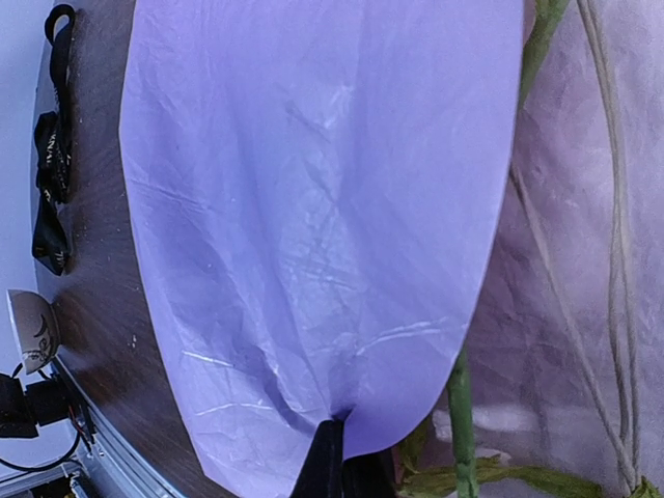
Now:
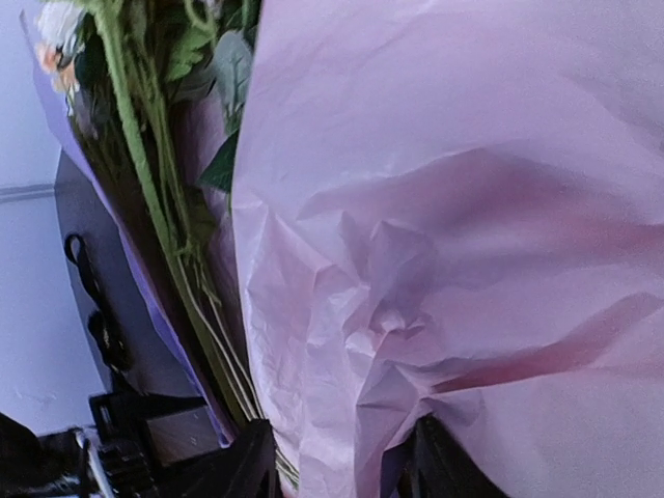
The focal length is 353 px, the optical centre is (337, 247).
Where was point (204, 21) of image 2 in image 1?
out of view
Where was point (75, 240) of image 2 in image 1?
[63, 16]
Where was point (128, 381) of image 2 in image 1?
[59, 218]
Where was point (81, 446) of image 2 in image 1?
moved
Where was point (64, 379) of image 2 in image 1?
out of view
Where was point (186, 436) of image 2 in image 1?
[121, 329]
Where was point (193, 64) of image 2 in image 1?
out of view
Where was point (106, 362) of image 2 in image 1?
[39, 184]
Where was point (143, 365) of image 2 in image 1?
[89, 193]
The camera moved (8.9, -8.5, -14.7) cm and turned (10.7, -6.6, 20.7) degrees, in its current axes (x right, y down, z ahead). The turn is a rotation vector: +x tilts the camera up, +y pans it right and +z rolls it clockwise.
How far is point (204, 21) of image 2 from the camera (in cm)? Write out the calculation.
In image 1: out of view, so can't triangulate
Estimated depth ≈ 14.9 cm
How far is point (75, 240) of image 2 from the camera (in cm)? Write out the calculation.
In image 1: (63, 16)
Lens distortion: too large to triangulate
Estimated depth ≈ 50.6 cm
